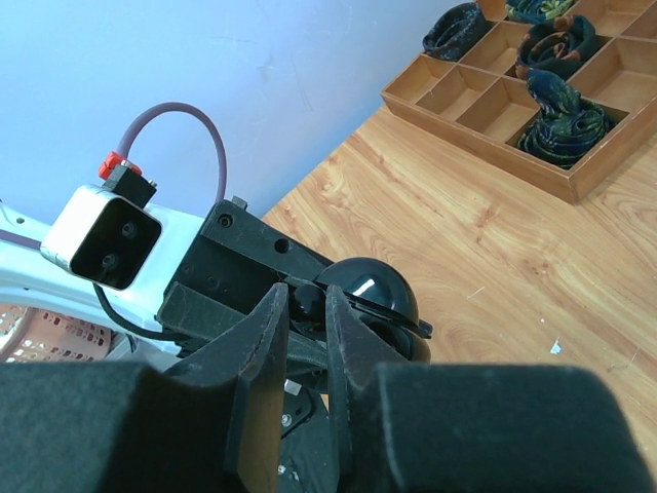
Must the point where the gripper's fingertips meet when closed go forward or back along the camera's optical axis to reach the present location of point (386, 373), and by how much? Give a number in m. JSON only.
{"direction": "back", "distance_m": 0.115}

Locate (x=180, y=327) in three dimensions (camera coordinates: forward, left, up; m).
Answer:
(0.192, 0.070, -0.040)

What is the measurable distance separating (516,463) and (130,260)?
0.211 meters

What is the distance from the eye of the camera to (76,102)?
548 mm

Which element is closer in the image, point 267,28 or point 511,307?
point 511,307

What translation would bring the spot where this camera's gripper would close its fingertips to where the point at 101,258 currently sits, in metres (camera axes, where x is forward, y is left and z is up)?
(0.040, 0.101, 0.013)

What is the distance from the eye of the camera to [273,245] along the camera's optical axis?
20.1cm

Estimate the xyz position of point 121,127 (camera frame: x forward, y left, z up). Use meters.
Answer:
(0.589, 0.303, 0.172)

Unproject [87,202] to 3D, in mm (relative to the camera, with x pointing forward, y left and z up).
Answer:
(184, 110, 19)

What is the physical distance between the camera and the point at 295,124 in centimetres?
69.3

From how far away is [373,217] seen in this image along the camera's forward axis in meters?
0.572

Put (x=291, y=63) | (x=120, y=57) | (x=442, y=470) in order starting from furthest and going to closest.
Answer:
(x=291, y=63) → (x=120, y=57) → (x=442, y=470)

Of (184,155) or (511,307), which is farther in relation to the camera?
(184,155)

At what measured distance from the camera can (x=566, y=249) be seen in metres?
0.396

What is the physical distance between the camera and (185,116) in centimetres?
61.5

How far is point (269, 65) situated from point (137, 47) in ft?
0.619

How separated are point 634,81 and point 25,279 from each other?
25.24 inches

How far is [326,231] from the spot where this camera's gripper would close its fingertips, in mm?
463

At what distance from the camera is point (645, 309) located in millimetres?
334

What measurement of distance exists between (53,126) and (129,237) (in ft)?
1.573

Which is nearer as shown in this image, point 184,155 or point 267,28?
point 267,28

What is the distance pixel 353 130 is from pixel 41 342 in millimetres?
678

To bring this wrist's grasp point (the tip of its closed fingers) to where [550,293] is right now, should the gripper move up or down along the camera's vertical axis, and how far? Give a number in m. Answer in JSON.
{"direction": "down", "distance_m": 0.028}

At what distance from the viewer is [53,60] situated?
0.512 metres

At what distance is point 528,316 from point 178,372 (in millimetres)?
386

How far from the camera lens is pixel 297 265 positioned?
0.195 m

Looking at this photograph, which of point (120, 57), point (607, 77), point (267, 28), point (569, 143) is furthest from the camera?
point (267, 28)
